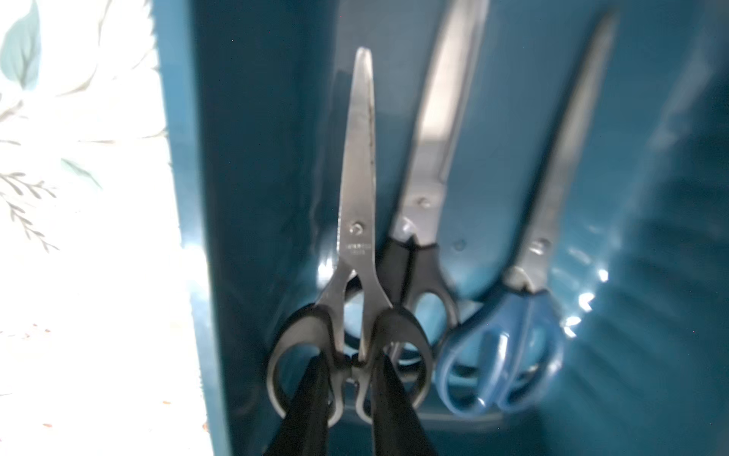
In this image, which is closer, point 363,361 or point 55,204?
point 363,361

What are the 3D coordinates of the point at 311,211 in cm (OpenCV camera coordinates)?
(-1.8, -0.5, 11.0)

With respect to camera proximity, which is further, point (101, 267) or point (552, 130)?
point (101, 267)

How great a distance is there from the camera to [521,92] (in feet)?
0.319

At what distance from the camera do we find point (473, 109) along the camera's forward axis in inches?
3.92

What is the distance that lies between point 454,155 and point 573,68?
0.162 feet

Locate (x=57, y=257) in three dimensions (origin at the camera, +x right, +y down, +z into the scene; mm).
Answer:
(-145, 16, 125)

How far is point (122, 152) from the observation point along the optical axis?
0.107 m

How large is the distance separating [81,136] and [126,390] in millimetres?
144

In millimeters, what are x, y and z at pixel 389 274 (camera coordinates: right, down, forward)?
(16, 22, 115)

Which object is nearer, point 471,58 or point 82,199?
point 471,58

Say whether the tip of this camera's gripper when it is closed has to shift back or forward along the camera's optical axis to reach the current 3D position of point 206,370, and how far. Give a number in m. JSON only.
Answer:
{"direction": "back", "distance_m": 0.037}

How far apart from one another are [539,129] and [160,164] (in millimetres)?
157

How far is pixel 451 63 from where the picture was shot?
0.093 metres

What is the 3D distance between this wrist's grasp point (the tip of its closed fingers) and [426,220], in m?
0.065

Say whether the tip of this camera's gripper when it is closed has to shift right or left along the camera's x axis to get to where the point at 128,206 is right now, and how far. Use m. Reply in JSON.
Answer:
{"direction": "left", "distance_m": 0.102}

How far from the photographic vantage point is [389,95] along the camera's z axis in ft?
0.321

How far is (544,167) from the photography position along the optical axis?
0.353ft

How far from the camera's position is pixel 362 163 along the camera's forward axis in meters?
0.088

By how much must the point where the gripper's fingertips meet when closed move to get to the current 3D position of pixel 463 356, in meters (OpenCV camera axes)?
(0.061, 0.018, 0.047)

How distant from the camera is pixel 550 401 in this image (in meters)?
0.144

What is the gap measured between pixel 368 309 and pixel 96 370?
7.01 inches

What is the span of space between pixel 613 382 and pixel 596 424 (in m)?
0.022

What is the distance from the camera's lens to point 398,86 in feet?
0.318

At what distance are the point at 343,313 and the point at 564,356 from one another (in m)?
0.133
